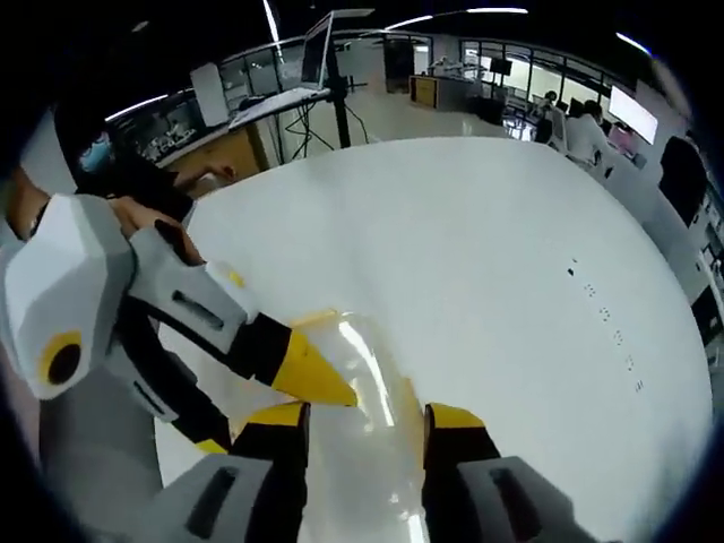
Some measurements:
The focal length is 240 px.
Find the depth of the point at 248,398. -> The point at 248,398 sits about 19.1 cm away.
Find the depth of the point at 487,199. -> The point at 487,199 sits about 34.6 cm away.
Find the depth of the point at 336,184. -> The point at 336,184 sits about 39.2 cm away.
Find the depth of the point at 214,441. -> The point at 214,441 sits about 10.5 cm away.
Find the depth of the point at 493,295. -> The point at 493,295 sits about 23.7 cm away.
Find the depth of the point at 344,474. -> The point at 344,474 sits about 14.9 cm away.
